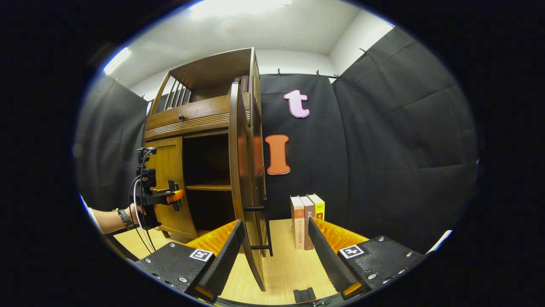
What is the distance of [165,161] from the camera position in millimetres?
139

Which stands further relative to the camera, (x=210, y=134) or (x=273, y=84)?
(x=273, y=84)

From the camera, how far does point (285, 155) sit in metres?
0.293

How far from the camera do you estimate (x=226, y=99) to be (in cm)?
14.1

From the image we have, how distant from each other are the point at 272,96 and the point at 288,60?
0.854ft

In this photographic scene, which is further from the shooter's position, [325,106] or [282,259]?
[325,106]

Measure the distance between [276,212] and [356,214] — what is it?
0.644 ft

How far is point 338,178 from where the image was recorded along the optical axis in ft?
0.931

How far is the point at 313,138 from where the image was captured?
0.295 metres

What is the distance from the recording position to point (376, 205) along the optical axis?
0.706 feet

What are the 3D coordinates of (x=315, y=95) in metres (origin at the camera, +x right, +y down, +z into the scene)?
(0.109, -0.180, 0.306)

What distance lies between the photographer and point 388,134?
189 millimetres

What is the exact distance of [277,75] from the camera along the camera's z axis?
0.316 metres

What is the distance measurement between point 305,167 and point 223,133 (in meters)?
0.203

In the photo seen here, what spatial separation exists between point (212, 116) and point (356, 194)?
12.89 inches

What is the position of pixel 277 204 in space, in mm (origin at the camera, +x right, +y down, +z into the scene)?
(10, 120, 284)
